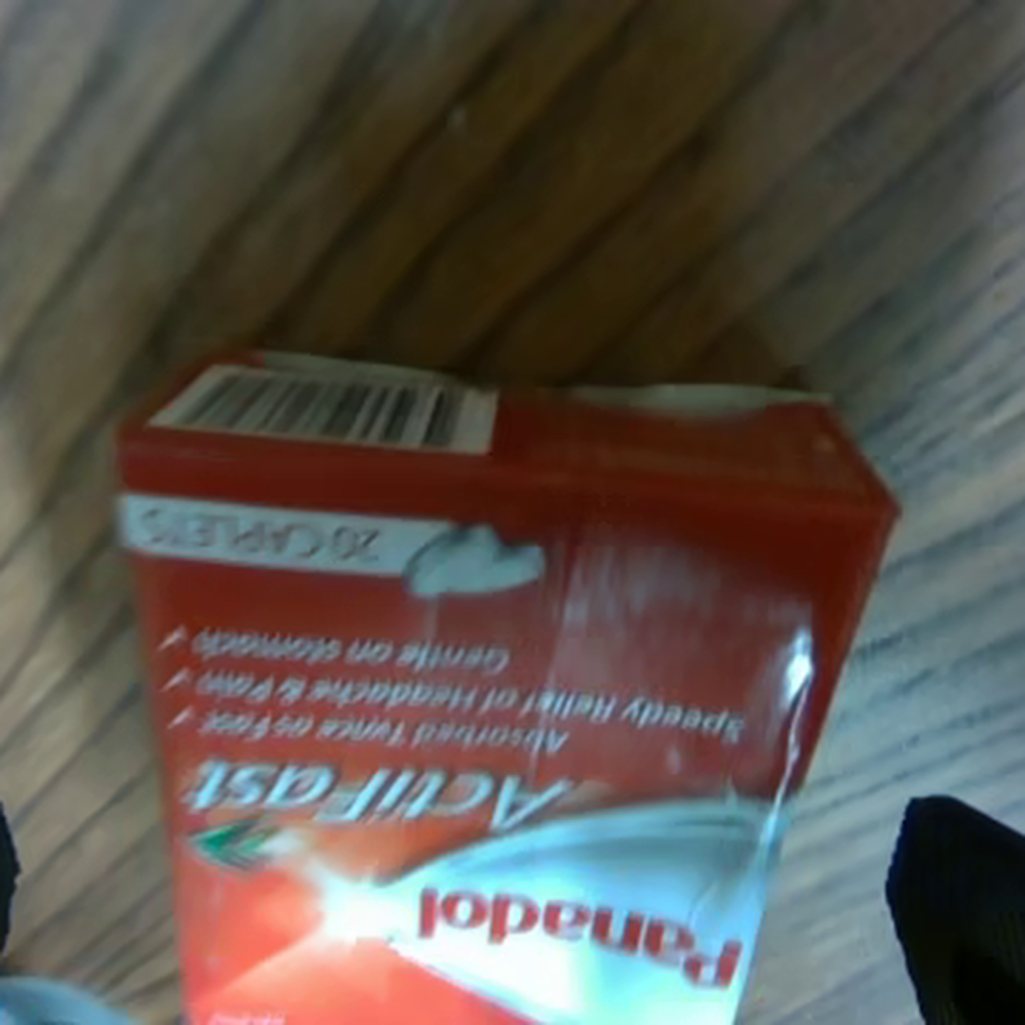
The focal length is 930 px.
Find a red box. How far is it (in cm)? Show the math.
Position in the image: (499, 596)
Edge pixels: (152, 689), (832, 689)
Span in the image = 832 - 152 = 680 px
Physical span: about 6.6 cm
Depth = focal length * physical span / span in the image = 930 * 6.6 / 680 = 9.0 cm
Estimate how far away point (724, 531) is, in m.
0.08
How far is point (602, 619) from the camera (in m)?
0.09
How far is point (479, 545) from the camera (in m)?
0.08
